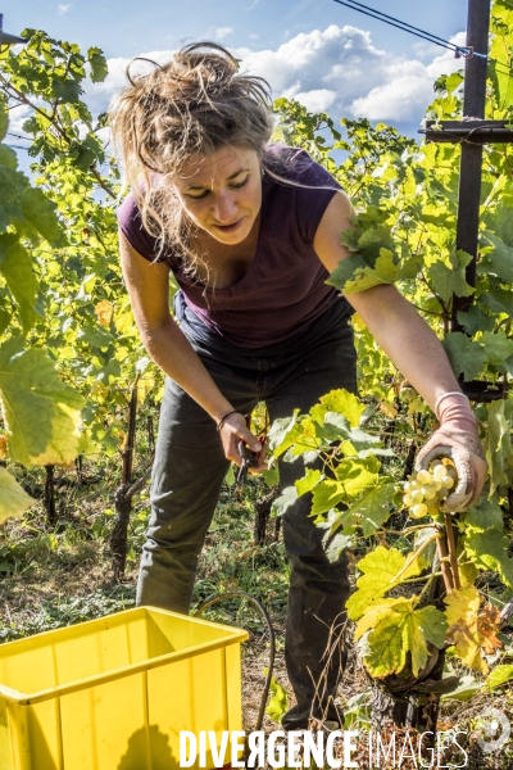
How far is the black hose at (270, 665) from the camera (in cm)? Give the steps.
Edges: (196, 610), (261, 729)
Actual size ≈ 32.7 cm
Size in pixels = sqrt((261 - 196)^2 + (729 - 610)^2) = 136 px
Focal length ≈ 960 px
Distance from the camera = focal length * actual size / size in pixels = 960 * 32.7 / 136 = 230.8 cm
